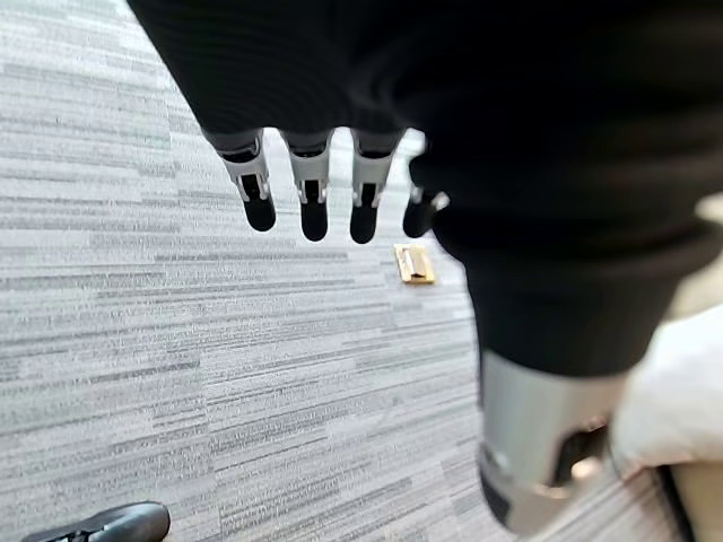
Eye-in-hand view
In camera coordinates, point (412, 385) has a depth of 0.828 m.
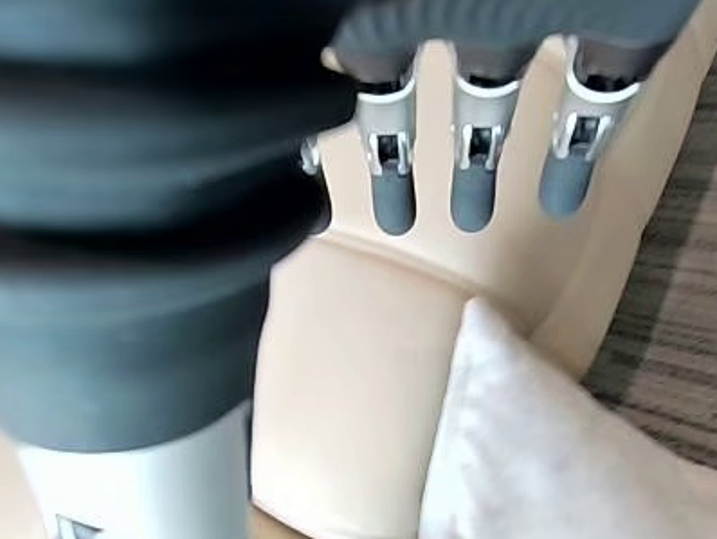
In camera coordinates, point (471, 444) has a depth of 0.343 m.
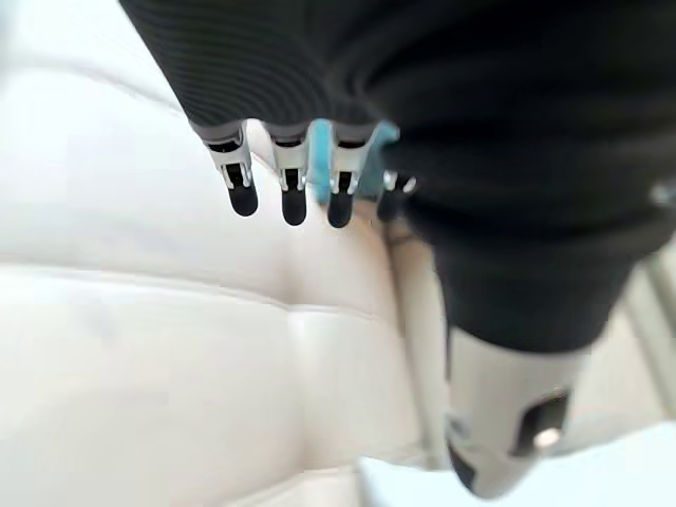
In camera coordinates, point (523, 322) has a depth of 0.061 m.
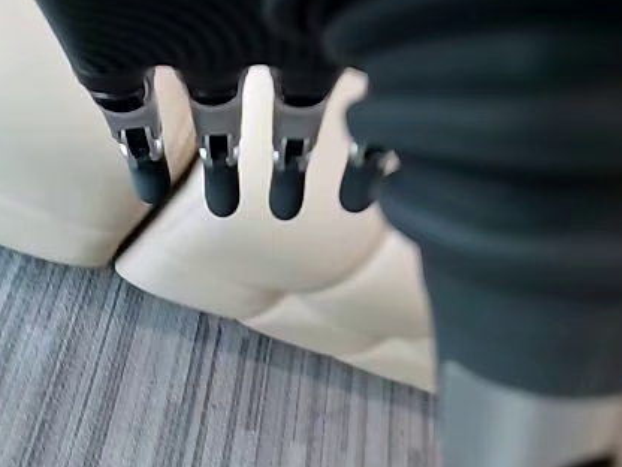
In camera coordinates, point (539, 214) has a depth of 0.054 m.
